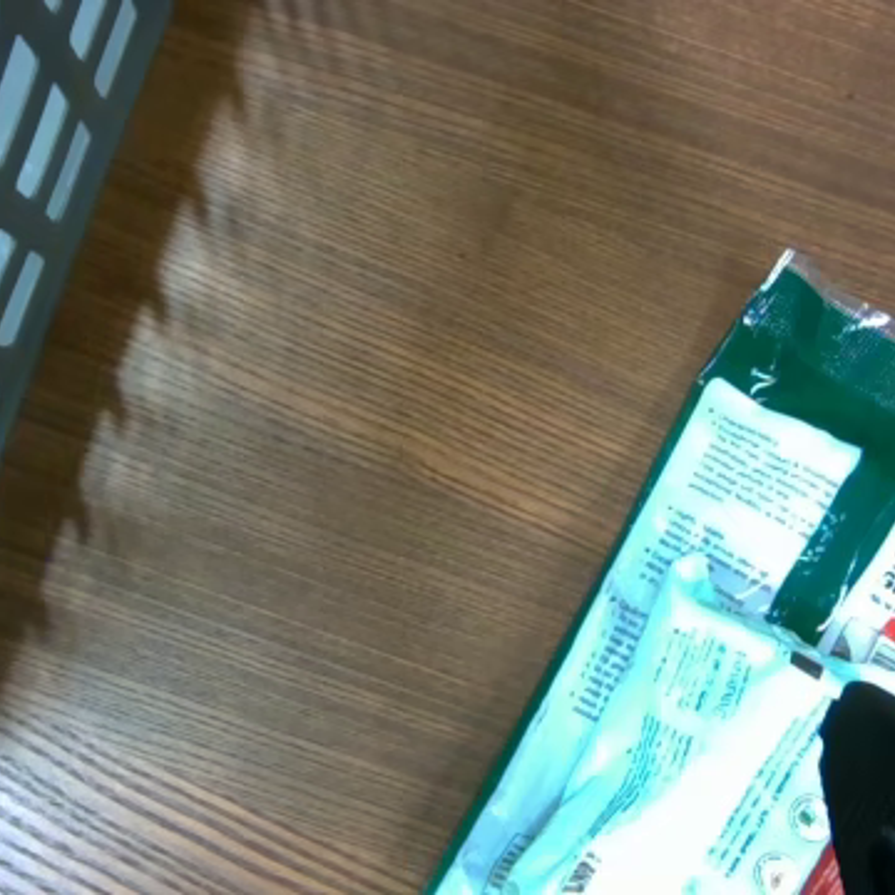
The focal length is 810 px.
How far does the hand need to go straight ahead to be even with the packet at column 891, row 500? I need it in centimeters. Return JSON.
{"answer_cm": 14.9}
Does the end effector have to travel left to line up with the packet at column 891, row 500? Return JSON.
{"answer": false}
